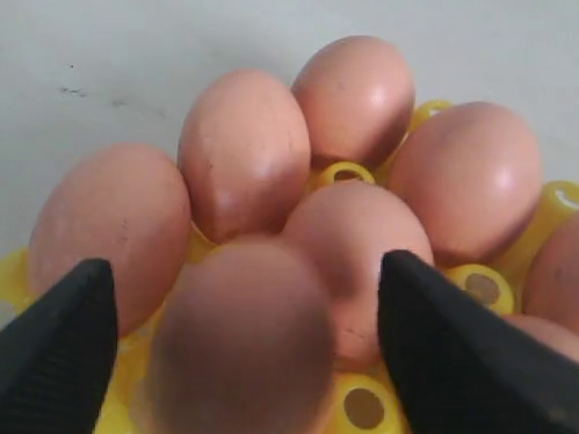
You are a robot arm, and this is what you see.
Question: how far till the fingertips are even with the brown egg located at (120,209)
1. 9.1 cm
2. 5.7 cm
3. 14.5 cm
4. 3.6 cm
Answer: 4

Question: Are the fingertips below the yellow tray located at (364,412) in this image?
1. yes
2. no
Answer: 2

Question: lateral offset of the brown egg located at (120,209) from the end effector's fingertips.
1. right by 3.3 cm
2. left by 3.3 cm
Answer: 2

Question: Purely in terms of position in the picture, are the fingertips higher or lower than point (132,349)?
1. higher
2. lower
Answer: 1

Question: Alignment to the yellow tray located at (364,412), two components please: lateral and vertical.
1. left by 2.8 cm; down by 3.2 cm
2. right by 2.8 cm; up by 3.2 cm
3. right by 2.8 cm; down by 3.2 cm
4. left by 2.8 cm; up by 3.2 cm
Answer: 3

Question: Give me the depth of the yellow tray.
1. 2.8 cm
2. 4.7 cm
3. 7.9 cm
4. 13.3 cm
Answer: 4

